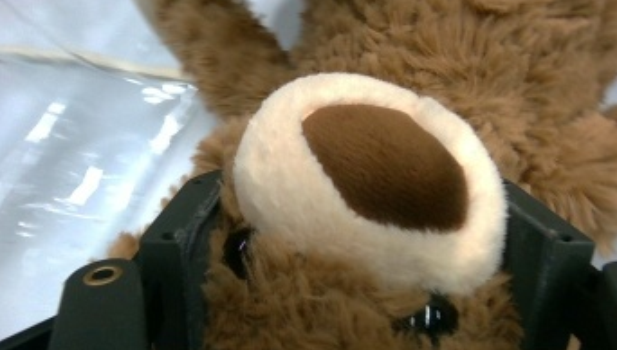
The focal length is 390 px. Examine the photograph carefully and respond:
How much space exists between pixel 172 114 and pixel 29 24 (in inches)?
6.31

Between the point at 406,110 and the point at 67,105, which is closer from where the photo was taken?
the point at 406,110

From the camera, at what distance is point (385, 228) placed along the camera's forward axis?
3.36 inches

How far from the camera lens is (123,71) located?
0.260m

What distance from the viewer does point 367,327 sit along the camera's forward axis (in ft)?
0.251

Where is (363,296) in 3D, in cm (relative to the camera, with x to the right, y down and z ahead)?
(1.1, 2.5, 7.9)

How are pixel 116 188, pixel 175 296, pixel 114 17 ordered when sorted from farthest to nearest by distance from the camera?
pixel 114 17 → pixel 116 188 → pixel 175 296

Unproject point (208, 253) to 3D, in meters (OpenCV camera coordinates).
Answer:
(-0.021, 0.017, 0.083)

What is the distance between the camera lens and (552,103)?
0.115 metres

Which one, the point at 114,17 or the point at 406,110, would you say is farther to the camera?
the point at 114,17

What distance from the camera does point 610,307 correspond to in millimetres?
63

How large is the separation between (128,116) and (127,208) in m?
0.064

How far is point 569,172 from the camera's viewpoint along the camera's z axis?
10.2 cm

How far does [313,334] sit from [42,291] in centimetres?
18.0

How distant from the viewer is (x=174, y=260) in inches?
2.83

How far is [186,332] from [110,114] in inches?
8.25

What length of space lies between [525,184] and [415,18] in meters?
0.071

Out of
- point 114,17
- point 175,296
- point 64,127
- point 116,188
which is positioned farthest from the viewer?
point 114,17

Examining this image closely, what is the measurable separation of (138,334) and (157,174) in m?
0.179

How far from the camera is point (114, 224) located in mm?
208

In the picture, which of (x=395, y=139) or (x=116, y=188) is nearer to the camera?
(x=395, y=139)

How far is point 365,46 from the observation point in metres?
0.143

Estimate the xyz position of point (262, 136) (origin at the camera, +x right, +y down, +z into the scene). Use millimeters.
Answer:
(-10, -9, 86)
